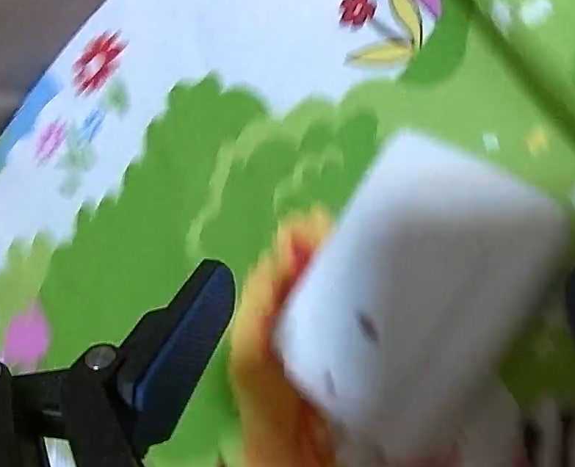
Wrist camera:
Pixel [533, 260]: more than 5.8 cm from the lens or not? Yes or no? yes
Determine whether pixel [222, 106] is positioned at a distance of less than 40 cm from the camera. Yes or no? yes
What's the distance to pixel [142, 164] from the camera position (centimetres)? about 22.1 cm
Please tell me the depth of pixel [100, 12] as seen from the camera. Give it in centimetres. about 24.1 cm
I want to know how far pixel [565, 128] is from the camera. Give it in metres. about 0.109 m
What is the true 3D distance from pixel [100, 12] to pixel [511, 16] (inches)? about 9.5 in
